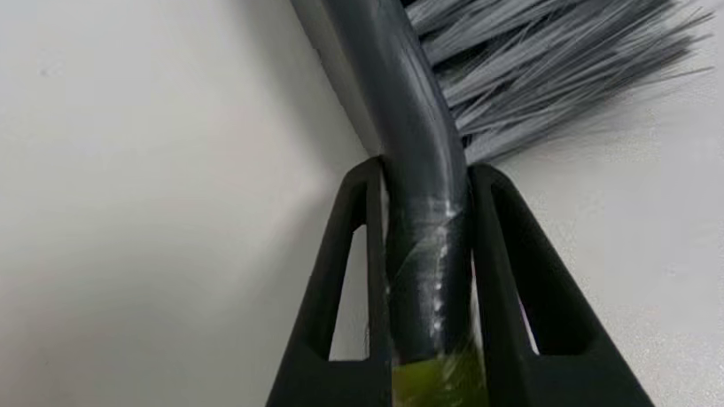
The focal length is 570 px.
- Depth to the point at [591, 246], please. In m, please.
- 0.136 meters
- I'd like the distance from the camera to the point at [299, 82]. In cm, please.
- 15.9 centimeters
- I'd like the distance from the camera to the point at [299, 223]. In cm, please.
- 14.7 centimeters
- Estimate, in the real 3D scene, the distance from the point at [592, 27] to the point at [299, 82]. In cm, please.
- 7.7 centimeters
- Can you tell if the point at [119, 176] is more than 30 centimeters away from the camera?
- no
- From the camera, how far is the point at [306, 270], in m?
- 0.143 meters
